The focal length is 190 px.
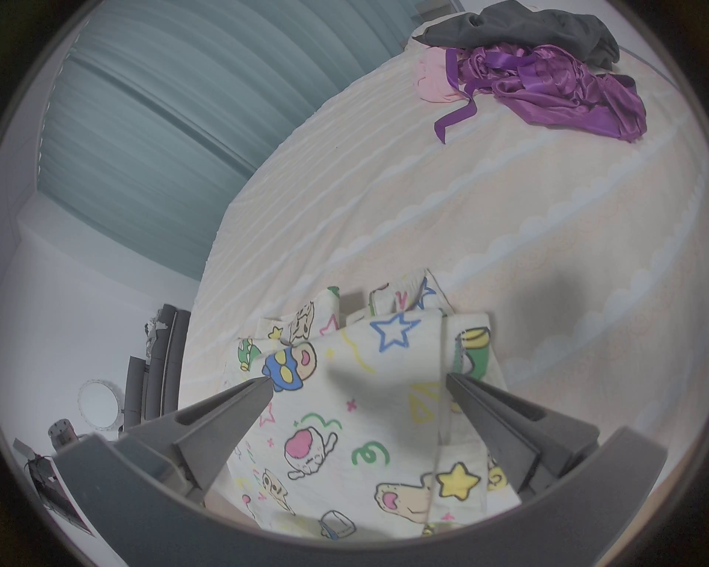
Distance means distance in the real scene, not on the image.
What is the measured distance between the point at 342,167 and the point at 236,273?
0.35 m

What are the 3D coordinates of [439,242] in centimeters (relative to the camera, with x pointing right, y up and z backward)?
(6.9, 3.4, -14.6)

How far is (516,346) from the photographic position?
90 millimetres

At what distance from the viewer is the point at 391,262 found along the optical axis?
16.7 centimetres

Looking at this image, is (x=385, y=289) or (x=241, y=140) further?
(x=241, y=140)

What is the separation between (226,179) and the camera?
46.77 inches

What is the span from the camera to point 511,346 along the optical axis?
9.2 cm

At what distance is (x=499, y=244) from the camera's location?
0.381 ft

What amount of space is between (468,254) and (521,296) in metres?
0.05

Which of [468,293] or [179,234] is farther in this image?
[179,234]

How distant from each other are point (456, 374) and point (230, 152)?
165.3 centimetres

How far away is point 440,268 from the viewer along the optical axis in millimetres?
139

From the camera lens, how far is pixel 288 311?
0.758ft

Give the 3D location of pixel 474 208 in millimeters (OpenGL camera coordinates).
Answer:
(99, 62, -136)

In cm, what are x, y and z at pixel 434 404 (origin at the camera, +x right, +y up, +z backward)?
(3.7, -5.6, -7.6)

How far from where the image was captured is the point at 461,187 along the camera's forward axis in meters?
0.15

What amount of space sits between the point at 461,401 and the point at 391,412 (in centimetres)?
3.4

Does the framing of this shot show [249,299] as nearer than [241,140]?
Yes

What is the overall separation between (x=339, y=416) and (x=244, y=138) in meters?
1.59

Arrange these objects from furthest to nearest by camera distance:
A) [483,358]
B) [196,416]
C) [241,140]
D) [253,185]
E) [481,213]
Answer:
[241,140] > [253,185] > [481,213] > [483,358] > [196,416]

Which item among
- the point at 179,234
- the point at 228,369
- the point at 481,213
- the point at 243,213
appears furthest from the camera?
the point at 179,234

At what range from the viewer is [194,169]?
1.03 metres

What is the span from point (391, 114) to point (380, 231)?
28.8 centimetres
